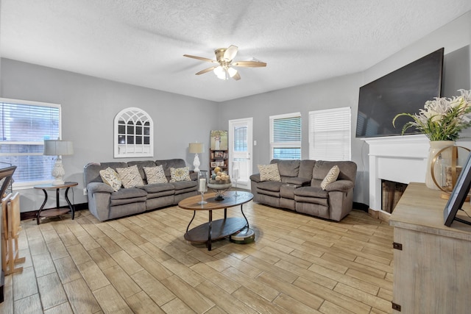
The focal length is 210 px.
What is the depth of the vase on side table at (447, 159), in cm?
138.6
